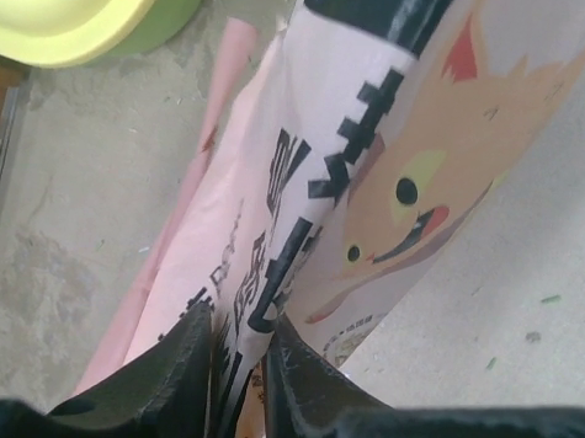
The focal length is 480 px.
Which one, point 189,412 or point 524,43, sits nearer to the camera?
point 189,412

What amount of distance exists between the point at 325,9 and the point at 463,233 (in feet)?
0.612

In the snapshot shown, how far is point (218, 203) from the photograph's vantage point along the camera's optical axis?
0.534 feet

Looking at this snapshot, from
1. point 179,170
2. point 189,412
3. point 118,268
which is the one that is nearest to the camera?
point 189,412

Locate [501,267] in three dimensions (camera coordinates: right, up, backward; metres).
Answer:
(0.107, -0.025, -0.251)

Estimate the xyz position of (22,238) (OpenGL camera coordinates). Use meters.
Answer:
(-0.201, -0.014, -0.343)

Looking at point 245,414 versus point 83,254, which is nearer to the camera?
point 245,414

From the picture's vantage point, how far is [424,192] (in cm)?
15.9

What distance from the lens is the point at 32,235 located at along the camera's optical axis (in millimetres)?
340

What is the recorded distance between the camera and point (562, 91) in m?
0.165

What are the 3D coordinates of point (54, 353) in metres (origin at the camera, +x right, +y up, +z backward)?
(-0.179, -0.102, -0.346)

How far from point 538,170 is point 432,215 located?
102 mm

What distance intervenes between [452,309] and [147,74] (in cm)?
22.8

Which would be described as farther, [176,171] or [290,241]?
[176,171]

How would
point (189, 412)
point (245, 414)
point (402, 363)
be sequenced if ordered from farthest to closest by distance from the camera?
point (402, 363)
point (245, 414)
point (189, 412)

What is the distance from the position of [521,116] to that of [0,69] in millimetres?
298

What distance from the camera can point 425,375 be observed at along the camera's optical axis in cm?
26.8

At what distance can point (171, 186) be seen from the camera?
30.2 centimetres

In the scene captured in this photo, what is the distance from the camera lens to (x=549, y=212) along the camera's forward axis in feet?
0.794

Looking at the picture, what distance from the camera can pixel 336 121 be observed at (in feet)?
0.292

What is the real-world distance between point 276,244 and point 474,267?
18.8 cm

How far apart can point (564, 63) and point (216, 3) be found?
19.7 centimetres

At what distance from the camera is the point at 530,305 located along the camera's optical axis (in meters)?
0.249
